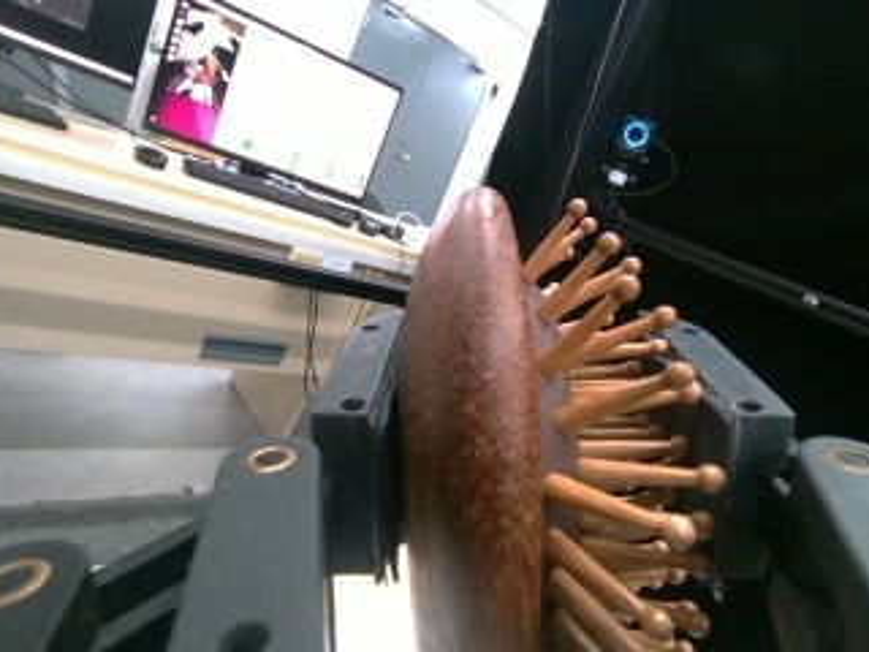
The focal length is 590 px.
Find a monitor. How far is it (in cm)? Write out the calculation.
Position in the image: (259, 99)
Opposite edges: (162, 56), (381, 145)
Apparent size = √((381 − 162)² + (145 − 56)²) = 236 px
Physical size ≈ 59.9 cm
Depth = focal length × physical size ÷ apparent size = 590 × 59.9 ÷ 236 = 149.8 cm
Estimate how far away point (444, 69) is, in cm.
514.5
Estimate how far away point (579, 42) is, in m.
1.285
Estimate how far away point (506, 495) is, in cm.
6.9
